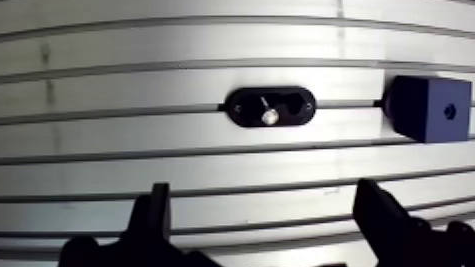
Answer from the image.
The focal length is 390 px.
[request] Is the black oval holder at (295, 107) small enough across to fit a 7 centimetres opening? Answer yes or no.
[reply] yes
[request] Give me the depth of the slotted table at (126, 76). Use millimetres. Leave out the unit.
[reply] 418
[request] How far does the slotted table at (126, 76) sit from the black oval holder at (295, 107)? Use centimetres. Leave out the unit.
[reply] 19.2
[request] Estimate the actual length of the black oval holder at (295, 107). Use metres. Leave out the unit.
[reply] 0.112
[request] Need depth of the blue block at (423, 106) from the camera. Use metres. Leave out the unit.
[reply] 0.383
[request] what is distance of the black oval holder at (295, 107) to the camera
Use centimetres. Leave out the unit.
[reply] 42.2
